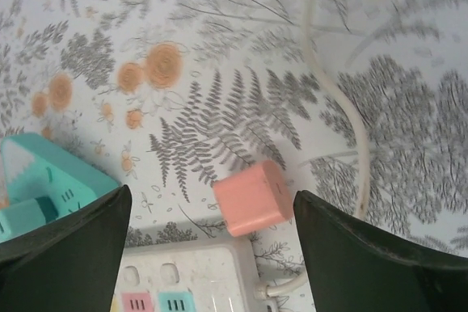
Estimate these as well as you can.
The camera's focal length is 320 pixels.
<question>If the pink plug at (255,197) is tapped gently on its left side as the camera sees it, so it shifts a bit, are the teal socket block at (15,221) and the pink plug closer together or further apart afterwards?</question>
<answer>further apart</answer>
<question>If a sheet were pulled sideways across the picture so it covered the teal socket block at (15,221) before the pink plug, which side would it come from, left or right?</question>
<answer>left</answer>
